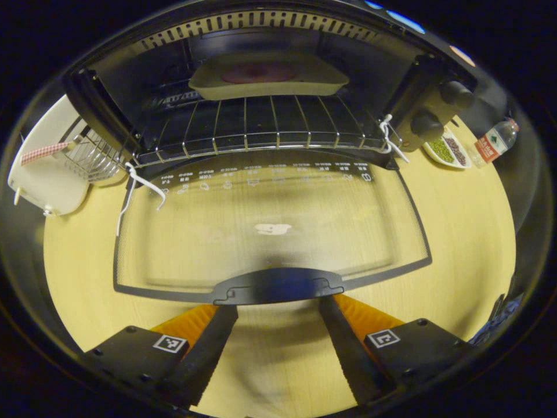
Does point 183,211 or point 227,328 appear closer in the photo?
point 227,328

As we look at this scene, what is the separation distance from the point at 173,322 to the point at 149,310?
0.333 ft

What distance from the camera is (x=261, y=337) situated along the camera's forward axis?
0.436 feet

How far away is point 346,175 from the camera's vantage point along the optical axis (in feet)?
0.648

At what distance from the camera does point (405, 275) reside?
0.159 m

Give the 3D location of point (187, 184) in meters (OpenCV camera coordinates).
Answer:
(-0.101, -0.032, 0.187)

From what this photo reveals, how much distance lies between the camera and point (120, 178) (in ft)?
0.592

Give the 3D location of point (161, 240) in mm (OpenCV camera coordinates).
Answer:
(-122, 37, 163)

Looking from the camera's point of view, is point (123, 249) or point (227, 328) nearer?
point (227, 328)

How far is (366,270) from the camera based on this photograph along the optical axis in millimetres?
161

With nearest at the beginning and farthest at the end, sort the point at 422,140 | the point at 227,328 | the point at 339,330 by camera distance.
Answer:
the point at 339,330 → the point at 227,328 → the point at 422,140

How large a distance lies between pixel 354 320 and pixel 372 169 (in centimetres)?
18.8

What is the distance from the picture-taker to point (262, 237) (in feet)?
0.559

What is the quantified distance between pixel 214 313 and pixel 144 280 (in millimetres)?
109

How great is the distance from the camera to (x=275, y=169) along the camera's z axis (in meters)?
0.195

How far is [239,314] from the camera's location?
0.463ft

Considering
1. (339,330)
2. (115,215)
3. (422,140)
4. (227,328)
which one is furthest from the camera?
(115,215)

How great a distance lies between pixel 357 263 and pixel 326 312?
69 millimetres

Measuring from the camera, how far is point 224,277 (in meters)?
0.154

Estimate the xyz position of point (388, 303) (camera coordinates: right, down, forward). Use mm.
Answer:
(119, 113, 148)

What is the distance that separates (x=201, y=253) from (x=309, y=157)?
16.4 cm

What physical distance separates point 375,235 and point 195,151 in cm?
20.2
